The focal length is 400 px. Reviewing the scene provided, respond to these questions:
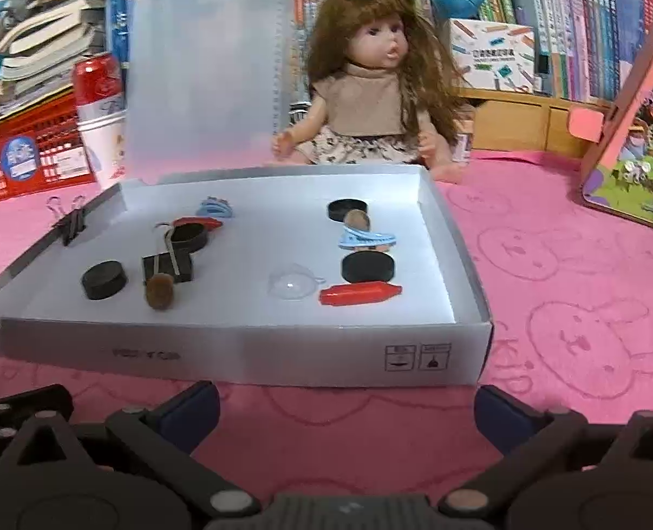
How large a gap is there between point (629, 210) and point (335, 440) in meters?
0.36

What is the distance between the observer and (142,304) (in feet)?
0.76

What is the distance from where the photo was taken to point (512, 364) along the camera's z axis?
0.18m

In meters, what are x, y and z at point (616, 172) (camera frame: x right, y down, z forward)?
(0.284, -0.096, 0.316)

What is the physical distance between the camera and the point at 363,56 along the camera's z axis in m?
0.39

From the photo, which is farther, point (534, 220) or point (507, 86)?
point (507, 86)

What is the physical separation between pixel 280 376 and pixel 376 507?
12.1cm

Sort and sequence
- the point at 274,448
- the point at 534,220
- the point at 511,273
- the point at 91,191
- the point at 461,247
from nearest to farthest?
the point at 274,448
the point at 461,247
the point at 511,273
the point at 534,220
the point at 91,191

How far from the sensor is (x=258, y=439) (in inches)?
5.90

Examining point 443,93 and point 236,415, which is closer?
point 236,415

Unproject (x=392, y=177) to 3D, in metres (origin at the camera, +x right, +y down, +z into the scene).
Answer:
(0.058, -0.078, 0.348)

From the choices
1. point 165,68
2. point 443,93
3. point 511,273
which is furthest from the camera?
point 165,68

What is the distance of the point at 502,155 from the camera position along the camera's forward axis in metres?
0.48

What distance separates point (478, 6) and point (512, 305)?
1.389 feet

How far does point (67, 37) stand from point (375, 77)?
0.44 metres

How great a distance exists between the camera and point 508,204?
352 mm

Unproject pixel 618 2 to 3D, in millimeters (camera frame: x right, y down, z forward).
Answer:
(426, -409, 387)

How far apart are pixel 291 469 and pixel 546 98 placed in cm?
53.5

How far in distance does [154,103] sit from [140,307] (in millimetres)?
344

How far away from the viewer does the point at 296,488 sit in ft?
0.43

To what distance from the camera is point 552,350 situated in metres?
0.18

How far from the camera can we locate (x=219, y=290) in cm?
24.2

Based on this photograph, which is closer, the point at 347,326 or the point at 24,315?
the point at 347,326
